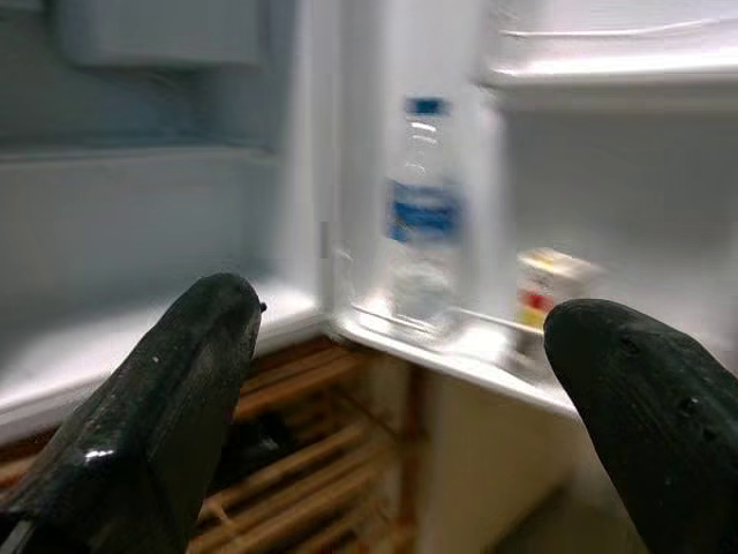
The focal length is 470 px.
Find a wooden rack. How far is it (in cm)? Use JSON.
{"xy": [316, 501], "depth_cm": 59.7}
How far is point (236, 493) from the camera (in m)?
0.570
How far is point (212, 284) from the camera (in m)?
0.087
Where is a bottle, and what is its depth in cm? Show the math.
Pixel: (423, 225)
Opposite edges: (424, 98), (424, 329)
Apparent size = 329 - 98 = 231 px
Physical size ~ 20.2 cm
Depth = focal length * physical size / apparent size = 470 * 20.2 / 231 = 41.1 cm
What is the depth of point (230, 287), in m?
0.088
